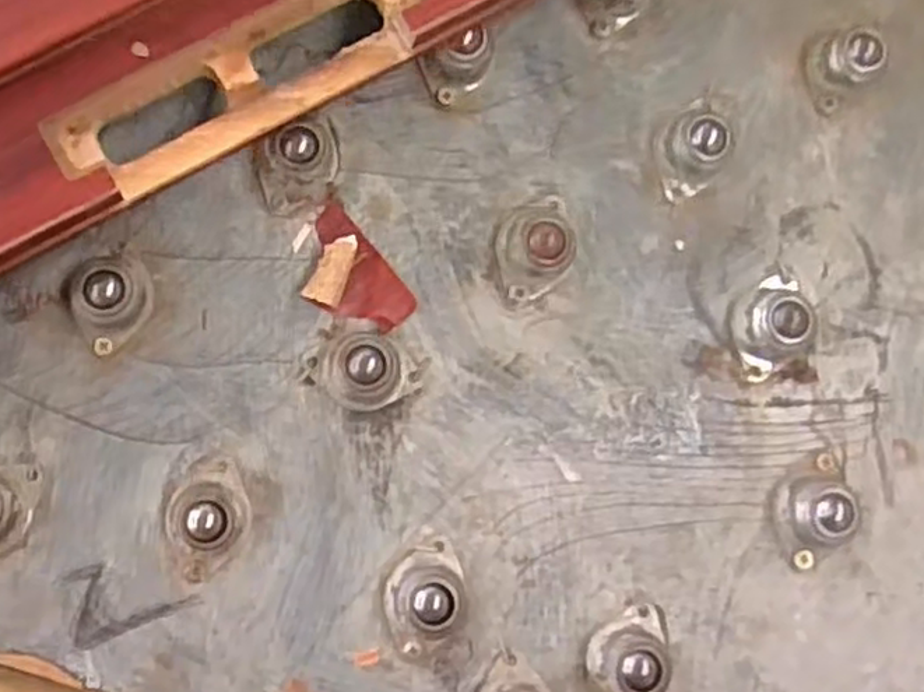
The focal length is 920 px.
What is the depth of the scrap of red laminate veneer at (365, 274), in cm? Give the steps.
Opposite edges: (316, 216), (401, 324)
True size ≈ 5.2 cm
Apparent size = √((401 − 316)² + (324 − 216)²) = 137 px
Depth = focal length × true size / apparent size = 920 × 5.2 / 137 = 34.9 cm
